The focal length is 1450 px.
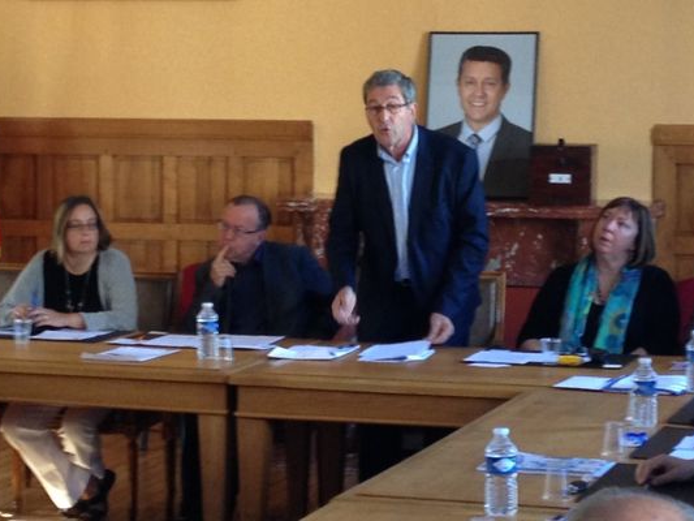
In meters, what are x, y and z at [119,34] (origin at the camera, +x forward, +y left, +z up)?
(7.31, 1.15, 1.14)

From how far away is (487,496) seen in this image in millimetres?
2663

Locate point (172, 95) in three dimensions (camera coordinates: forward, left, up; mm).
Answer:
(7286, 875, 826)

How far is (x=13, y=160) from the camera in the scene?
750cm

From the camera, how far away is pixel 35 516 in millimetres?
5306

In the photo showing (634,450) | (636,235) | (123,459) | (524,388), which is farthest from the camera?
(123,459)

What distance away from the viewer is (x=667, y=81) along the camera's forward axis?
666 cm

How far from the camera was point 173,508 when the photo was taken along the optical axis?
17.7 feet

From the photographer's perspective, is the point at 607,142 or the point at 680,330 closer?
the point at 680,330

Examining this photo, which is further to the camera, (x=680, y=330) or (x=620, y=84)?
(x=620, y=84)

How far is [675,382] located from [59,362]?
1.86m

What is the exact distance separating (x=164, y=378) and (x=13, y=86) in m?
3.53

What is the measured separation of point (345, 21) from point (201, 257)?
4.53 ft

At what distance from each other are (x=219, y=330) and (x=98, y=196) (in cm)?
224

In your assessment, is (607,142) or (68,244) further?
(607,142)

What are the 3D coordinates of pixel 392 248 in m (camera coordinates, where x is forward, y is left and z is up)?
(5.00, -0.16, 0.04)

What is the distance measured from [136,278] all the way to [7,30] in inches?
85.6

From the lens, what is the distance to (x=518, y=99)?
22.2ft

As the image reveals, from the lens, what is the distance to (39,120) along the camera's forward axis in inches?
292

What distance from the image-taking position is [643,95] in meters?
6.68

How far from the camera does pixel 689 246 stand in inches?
264

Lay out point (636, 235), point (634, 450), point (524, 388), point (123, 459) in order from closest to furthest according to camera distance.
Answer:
point (634, 450) → point (524, 388) → point (636, 235) → point (123, 459)

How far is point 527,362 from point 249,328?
1.34m
